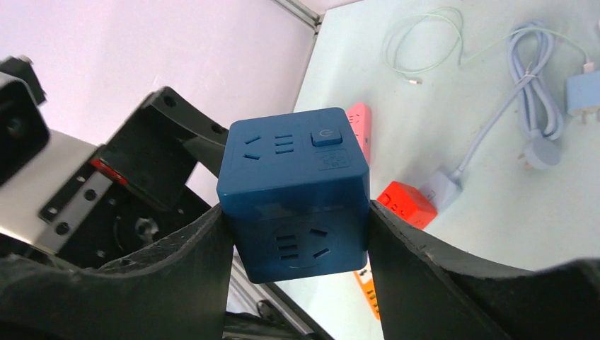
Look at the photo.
### If you set aside whichever of the pink power strip at column 359, row 112 and the blue cube socket adapter at column 292, row 187 is farther from the camera, is the pink power strip at column 359, row 112 what remains?
no

### In OpenGL-style texture coordinates with v = 0 at the bottom of the image, which has the smaller v, the pink power strip at column 359, row 112 or the blue cube socket adapter at column 292, row 187?
the blue cube socket adapter

### Under the convention that brightness falls off with distance from the lens in a depth image, which object shows up more dimly, the blue cube socket adapter at column 292, row 187 or the pink power strip at column 359, row 112?
the pink power strip

